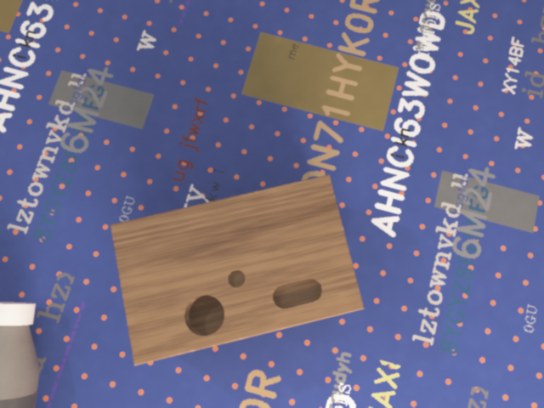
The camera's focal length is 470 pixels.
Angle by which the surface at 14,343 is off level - 54 degrees
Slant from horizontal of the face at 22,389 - 67 degrees
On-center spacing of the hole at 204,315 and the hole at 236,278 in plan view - 3 centimetres
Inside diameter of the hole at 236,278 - 1 centimetre
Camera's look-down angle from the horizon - 79 degrees
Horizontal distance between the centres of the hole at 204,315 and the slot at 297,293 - 5 centimetres
